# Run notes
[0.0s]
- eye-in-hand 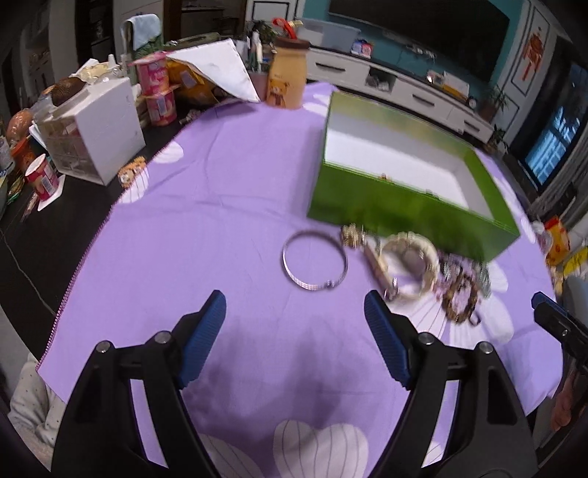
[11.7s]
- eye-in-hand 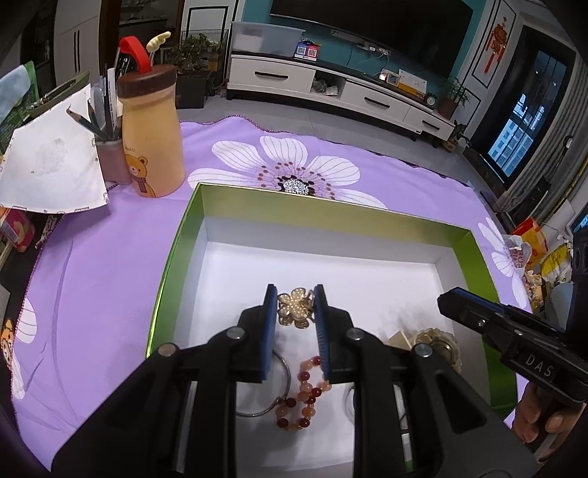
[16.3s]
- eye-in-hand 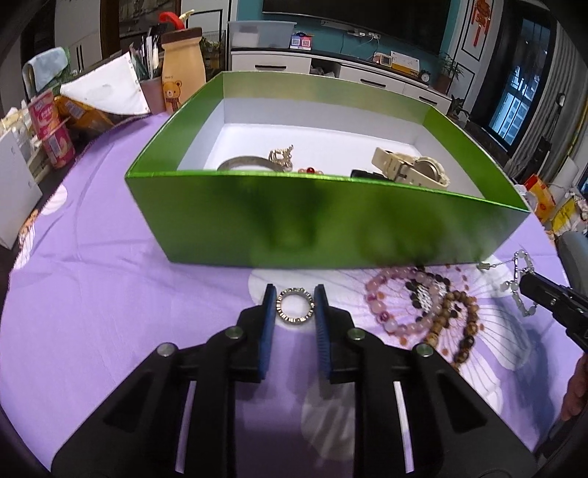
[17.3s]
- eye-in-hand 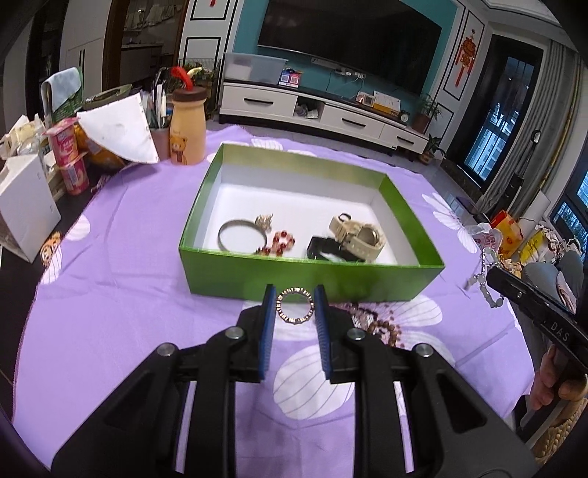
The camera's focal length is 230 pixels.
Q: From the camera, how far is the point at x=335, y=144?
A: Somewhere near 73.8 inches.
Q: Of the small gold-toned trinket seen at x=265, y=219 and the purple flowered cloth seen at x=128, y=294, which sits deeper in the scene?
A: The small gold-toned trinket is further away.
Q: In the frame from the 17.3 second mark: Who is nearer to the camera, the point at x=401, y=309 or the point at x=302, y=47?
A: I'd say the point at x=401, y=309.
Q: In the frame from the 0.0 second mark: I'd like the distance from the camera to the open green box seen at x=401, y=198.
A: Its depth is about 7.3 inches.
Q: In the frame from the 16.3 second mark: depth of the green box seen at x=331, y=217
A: Somewhere near 4.1 inches.
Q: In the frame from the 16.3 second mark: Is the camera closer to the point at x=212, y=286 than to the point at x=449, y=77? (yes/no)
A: yes
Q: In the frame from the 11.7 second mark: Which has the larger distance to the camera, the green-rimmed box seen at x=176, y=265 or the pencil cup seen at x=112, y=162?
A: The more distant is the pencil cup.
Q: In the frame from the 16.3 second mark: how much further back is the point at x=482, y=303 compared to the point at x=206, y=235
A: Something like 0.9 inches.
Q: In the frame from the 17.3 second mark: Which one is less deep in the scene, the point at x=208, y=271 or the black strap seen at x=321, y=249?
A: That's the point at x=208, y=271.
